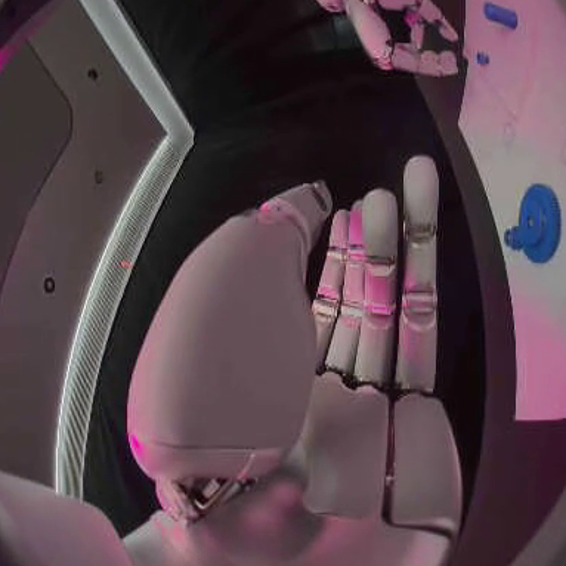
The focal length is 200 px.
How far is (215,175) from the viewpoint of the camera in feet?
3.175

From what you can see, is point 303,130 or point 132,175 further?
point 132,175

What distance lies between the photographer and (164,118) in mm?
1106

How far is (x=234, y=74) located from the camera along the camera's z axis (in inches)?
33.68

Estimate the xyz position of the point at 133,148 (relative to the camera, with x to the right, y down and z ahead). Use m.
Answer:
(-1.017, -0.699, 0.991)

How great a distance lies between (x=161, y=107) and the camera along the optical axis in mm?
1069

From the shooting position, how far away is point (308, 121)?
2.422 ft

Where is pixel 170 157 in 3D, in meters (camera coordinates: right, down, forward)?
(-0.821, -0.712, 1.189)

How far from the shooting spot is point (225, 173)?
92.6 centimetres

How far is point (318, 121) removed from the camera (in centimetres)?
70.4

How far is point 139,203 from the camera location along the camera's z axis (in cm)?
107.3

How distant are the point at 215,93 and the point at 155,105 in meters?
0.490

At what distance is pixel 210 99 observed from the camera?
1.056m

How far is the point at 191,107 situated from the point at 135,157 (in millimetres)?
517

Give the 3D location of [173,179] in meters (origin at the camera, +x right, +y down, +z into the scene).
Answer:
(-0.801, -0.588, 1.240)

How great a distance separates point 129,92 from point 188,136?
21.27 inches

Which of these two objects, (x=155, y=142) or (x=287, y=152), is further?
(x=155, y=142)

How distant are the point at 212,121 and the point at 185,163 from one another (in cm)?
31.8

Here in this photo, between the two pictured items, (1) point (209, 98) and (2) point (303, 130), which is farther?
(1) point (209, 98)

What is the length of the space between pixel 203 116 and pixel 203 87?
0.216m

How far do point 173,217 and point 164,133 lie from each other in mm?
606
